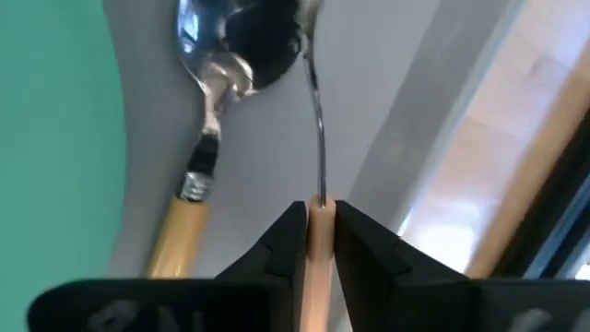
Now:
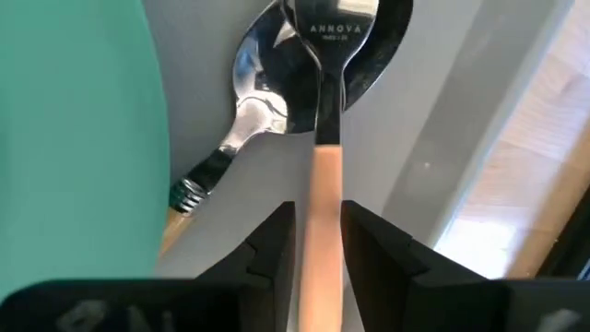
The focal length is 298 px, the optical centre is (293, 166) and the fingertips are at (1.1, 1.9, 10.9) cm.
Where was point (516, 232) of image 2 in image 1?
[485, 211]
